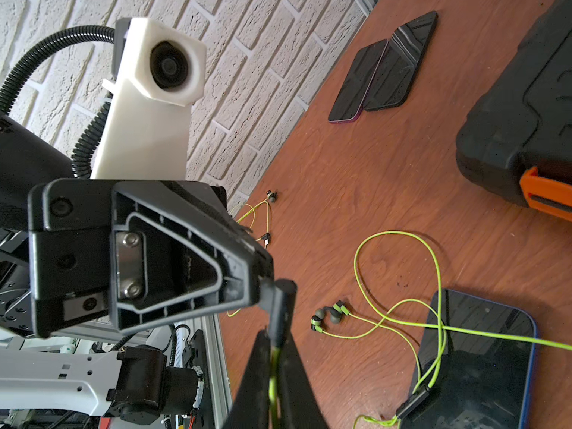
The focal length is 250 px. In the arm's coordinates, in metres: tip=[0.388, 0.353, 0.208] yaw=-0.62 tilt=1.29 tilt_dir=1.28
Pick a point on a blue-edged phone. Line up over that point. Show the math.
Blue-edged phone: pixel (479, 397)
Going straight down, the gripper lands at: (457, 382)
Offset right in the image ≈ 0.011 m
Offset up in the image ≈ -0.008 m
Image right, in the arm's axes = (cos(yaw), sin(yaw)) = (cos(-0.62), sin(-0.62)) = (0.814, -0.581)
Image up, in the arm's axes = (-sin(yaw), cos(yaw)) = (0.581, 0.814)
Move = offset right × image right + offset up × image up = 0.011 × (0.814, -0.581) + (-0.008) × (0.581, 0.814) = (0.004, -0.013) m
Goal = tip + move = (0.388, 0.353) + (0.004, -0.013) = (0.392, 0.340) m
Length of the move = √(0.004² + (-0.013)²) = 0.014 m
Already lined up (within 0.02 m)? 0.014 < 0.02, so yes
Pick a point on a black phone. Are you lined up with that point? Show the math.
Black phone: pixel (355, 86)
Going straight down, the gripper lands at: (457, 382)
Offset right in the image ≈ 0.002 m
Offset up in the image ≈ 0.397 m
Image right, in the arm's axes = (cos(yaw), sin(yaw)) = (cos(-0.62), sin(-0.62)) = (0.814, -0.581)
Image up, in the arm's axes = (-sin(yaw), cos(yaw)) = (0.581, 0.814)
Move = offset right × image right + offset up × image up = 0.002 × (0.814, -0.581) + 0.397 × (0.581, 0.814) = (0.232, 0.322) m
Goal = tip + move = (0.388, 0.353) + (0.232, 0.322) = (0.620, 0.675) m
Length of the move = √(0.232² + 0.322²) = 0.397 m
Lined up (within 0.02 m)? 0.397 ≥ 0.02, so no
